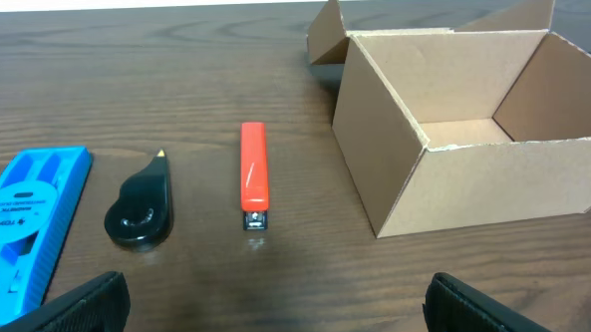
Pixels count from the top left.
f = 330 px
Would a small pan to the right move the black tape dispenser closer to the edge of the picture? yes
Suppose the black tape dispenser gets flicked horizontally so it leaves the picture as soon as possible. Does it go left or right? left
